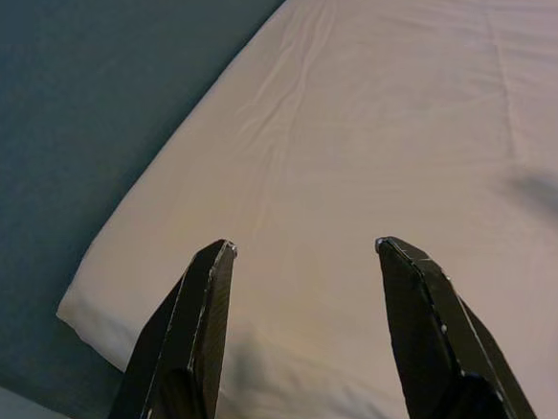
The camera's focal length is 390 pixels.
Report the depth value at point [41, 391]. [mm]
423 mm
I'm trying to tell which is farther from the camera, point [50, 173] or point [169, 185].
point [169, 185]
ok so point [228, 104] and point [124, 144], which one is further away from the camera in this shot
point [228, 104]
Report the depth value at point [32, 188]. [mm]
343 mm
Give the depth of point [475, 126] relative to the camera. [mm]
411 mm
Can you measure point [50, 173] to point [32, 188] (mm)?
22 mm
